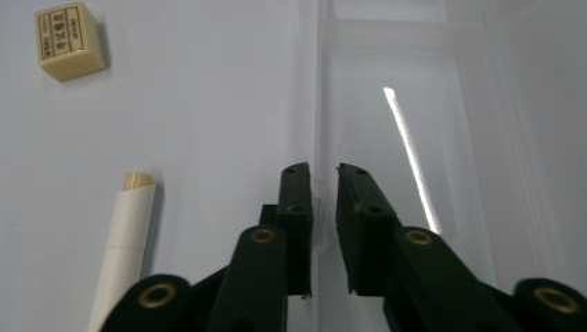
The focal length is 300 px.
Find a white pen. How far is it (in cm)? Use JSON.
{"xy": [130, 217], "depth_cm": 10.8}
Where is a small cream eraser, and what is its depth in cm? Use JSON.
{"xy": [68, 39], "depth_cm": 13.5}
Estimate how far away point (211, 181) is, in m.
0.124
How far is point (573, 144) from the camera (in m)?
0.129
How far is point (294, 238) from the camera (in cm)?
6.3
